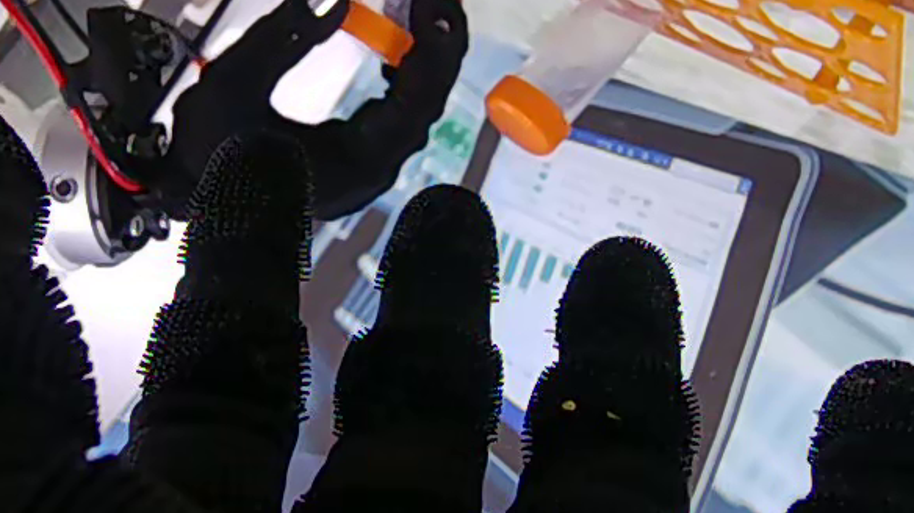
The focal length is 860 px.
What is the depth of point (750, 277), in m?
0.71
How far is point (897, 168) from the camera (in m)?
0.53
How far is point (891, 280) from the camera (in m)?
0.64
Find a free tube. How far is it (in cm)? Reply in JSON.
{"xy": [529, 116], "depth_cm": 31.9}
